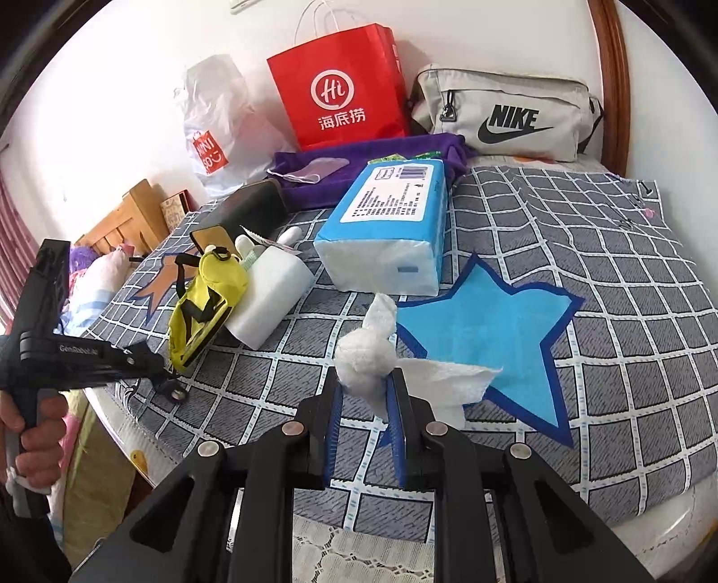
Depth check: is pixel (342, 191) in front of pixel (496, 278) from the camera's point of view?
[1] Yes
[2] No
2
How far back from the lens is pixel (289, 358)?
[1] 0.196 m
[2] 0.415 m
1
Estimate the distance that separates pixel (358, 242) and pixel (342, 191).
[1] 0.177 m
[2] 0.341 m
1
